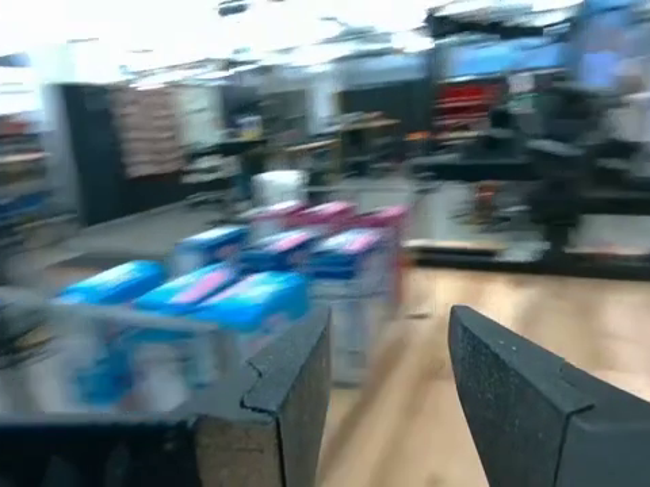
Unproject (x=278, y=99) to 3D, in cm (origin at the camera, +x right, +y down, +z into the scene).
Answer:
(-50.0, -156.8, 482.0)

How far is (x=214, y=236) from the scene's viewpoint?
0.447 meters

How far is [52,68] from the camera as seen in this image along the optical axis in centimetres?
471.8

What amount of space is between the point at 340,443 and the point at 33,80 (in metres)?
5.502

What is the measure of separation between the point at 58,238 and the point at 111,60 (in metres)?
2.055

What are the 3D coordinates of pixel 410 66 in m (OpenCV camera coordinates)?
(0.916, -1.873, 4.606)

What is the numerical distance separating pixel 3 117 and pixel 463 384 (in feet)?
18.396

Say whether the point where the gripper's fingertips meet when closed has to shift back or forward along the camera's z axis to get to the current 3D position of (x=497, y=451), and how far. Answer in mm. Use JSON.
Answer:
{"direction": "back", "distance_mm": 32}

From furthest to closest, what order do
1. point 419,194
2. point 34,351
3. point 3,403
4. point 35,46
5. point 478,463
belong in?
point 35,46
point 34,351
point 3,403
point 419,194
point 478,463

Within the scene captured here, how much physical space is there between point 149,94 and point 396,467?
18.397 feet

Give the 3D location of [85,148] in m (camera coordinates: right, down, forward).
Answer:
(-2.746, -1.100, 5.211)

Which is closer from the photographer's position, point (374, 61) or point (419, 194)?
point (419, 194)

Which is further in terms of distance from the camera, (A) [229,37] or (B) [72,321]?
(A) [229,37]

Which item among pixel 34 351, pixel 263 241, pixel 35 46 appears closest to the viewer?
pixel 263 241

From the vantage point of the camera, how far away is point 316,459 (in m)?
0.088

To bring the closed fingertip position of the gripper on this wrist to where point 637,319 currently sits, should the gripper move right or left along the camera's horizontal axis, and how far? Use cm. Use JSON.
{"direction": "right", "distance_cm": 37.4}

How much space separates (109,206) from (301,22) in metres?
3.144

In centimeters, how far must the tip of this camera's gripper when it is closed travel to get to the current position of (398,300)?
41.3

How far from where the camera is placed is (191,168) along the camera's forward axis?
5.453 meters

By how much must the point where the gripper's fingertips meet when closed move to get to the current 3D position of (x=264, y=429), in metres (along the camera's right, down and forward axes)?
(-0.024, 0.003, -0.054)

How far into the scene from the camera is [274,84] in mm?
4800

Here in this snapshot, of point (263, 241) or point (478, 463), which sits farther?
point (263, 241)

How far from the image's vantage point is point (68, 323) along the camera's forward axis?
0.995 feet

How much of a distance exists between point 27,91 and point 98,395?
541.8 centimetres

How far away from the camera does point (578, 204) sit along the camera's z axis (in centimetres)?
66.2

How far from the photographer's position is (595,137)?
517 mm

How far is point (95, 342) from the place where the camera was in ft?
0.985
